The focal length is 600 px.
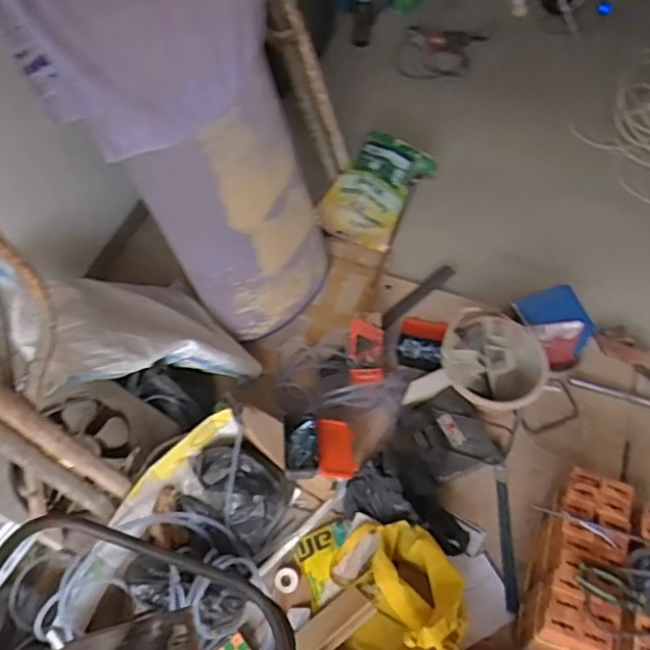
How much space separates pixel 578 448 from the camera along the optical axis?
5.022 ft

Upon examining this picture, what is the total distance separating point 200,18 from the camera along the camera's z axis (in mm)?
1110

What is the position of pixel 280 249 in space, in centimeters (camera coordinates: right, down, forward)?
(-11.3, -19.1, 151.7)

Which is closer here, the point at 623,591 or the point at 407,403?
the point at 623,591

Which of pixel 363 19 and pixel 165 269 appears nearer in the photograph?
pixel 165 269

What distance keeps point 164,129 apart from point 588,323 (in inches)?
44.48

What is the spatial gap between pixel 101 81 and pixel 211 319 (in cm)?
67.1

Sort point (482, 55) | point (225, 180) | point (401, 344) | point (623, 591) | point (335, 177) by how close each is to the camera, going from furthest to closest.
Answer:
point (482, 55), point (335, 177), point (401, 344), point (225, 180), point (623, 591)

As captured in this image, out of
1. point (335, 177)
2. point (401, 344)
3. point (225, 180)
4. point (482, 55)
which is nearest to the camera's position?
point (225, 180)

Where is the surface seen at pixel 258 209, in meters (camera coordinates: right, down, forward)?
(-0.159, -0.275, 1.416)

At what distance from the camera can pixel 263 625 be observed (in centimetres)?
125.6

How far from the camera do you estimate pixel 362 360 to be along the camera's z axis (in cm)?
150.1

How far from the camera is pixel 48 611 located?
1095 mm

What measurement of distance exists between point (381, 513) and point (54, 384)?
0.759 m

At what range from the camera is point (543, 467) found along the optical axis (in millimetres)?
1428

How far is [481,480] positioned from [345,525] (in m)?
0.365

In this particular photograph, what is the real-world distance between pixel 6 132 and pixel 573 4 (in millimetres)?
2114

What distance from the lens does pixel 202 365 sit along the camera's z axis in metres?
1.491

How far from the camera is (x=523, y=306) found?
1568 mm

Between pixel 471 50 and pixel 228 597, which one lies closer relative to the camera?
pixel 228 597

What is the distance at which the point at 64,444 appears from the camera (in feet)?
3.525

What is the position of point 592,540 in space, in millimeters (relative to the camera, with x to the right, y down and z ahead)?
(531, 427, 1185)

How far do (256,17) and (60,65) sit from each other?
15.33 inches
